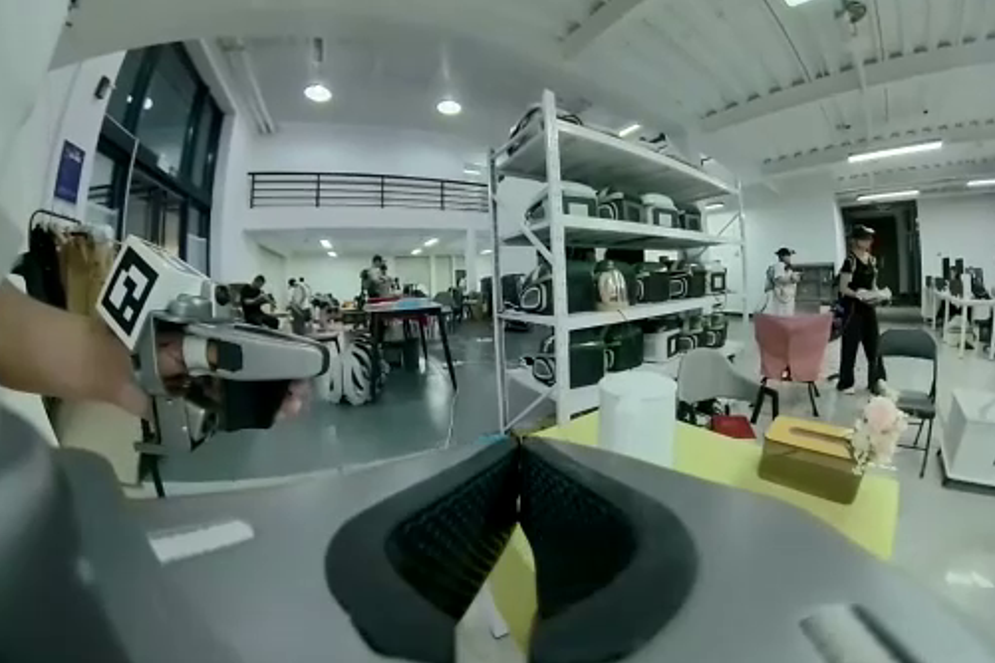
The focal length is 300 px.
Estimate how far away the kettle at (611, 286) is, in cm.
147.5
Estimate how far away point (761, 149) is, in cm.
330.2
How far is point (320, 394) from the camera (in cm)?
235.2
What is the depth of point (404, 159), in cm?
668.4
